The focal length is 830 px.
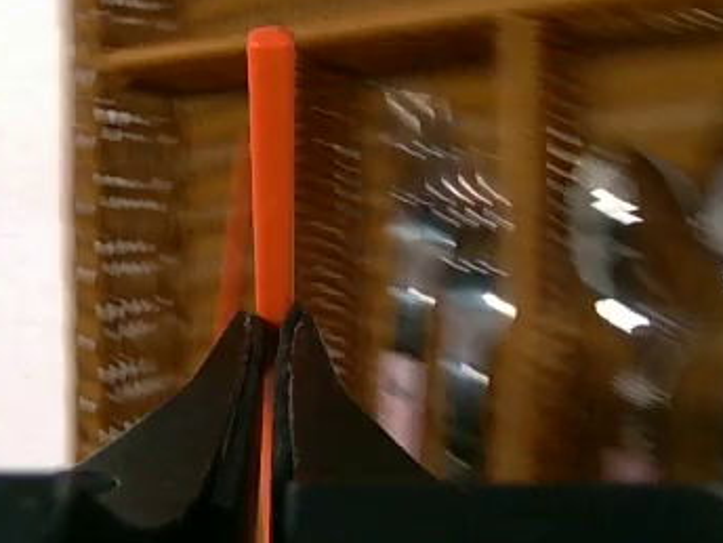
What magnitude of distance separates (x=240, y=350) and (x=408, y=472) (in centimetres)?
4.5

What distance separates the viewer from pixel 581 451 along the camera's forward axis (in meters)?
0.269

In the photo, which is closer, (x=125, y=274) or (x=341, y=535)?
(x=341, y=535)

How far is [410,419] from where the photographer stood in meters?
0.305

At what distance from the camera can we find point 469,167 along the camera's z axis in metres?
0.294

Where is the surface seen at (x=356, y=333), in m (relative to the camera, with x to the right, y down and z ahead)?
(-0.002, 0.023, 0.312)

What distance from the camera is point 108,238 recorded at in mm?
331

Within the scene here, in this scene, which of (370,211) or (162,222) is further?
(162,222)

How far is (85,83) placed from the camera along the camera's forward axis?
0.323 metres

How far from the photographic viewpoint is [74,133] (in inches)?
12.83

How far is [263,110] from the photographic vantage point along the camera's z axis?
0.122 meters

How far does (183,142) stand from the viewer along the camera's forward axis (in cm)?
35.6

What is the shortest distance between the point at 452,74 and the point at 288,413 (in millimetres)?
218

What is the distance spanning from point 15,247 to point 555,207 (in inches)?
12.57

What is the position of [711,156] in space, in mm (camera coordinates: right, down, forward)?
(106, -35, 254)

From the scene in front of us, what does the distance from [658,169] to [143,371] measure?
0.218 metres

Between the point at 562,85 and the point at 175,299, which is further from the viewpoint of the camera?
the point at 175,299

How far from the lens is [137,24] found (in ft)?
1.099

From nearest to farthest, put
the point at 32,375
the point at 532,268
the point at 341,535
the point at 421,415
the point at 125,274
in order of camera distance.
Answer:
the point at 341,535
the point at 532,268
the point at 421,415
the point at 125,274
the point at 32,375

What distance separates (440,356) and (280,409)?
20.6 centimetres

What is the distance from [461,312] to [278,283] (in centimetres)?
17.3

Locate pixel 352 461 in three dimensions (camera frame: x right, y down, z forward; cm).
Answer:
(-0.1, 1.9, 8.2)

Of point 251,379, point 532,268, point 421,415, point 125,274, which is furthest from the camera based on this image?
point 125,274
